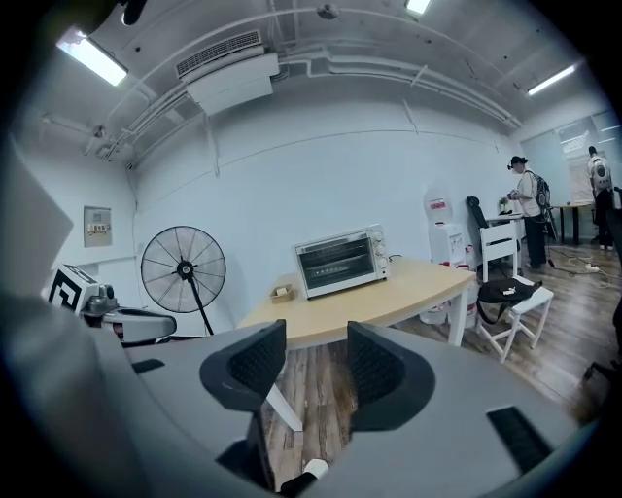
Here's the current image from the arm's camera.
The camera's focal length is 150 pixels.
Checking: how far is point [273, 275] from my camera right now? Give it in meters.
~1.556m.
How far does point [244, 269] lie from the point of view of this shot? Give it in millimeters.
~1558mm.
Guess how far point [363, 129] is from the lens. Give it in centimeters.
~145.3cm.
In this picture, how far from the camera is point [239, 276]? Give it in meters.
~1.565m.
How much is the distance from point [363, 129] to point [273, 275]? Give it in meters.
~2.047m.
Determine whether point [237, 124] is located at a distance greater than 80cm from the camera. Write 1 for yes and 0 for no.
1
